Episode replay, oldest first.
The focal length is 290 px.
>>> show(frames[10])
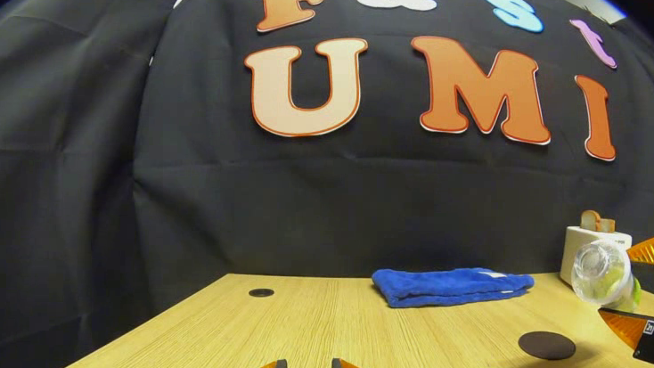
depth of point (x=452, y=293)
From the viewpoint of this photo, point (x=452, y=293) is 511 mm away.
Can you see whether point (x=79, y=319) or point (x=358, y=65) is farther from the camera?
Given point (x=79, y=319) and point (x=358, y=65), the farther one from the lens is point (x=358, y=65).
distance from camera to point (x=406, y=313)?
Measured from the camera, point (x=406, y=313) is 472 mm away.
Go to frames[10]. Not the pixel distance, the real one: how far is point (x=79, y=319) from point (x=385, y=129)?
A string stretched from point (x=79, y=319) to point (x=385, y=129) would measure 865 mm.
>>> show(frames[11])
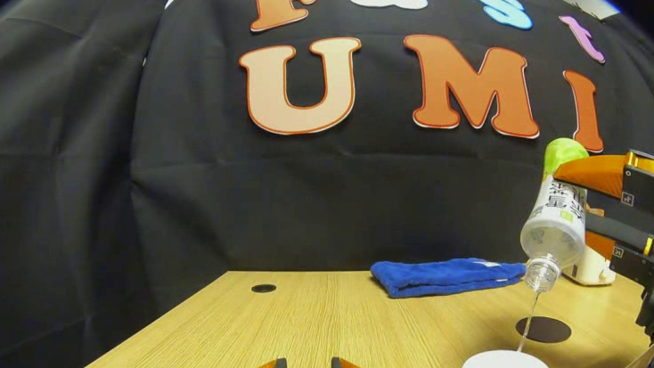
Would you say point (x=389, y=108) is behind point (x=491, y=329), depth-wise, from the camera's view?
Yes
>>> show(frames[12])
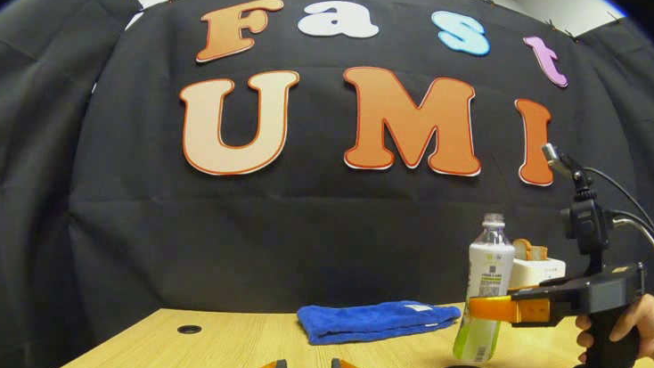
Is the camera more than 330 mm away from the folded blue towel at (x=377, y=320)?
Yes
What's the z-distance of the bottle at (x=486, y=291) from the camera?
The depth at the bottle at (x=486, y=291) is 285 mm.
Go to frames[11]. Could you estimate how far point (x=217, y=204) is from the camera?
The camera sees point (x=217, y=204) at a depth of 731 mm.
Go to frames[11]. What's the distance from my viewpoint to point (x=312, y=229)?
Point (x=312, y=229) lies at roughly 735 mm from the camera.
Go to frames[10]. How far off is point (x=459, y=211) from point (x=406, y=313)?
The direct distance between point (x=406, y=313) and point (x=459, y=211) works out to 330 mm.
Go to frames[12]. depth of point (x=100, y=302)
Measured from the camera, point (x=100, y=302) is 528 mm away.
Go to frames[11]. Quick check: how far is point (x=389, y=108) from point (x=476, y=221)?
The distance separating point (x=389, y=108) and point (x=476, y=221) is roughly 400 mm.
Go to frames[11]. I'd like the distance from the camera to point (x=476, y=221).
The camera is separated from point (x=476, y=221) by 686 mm.
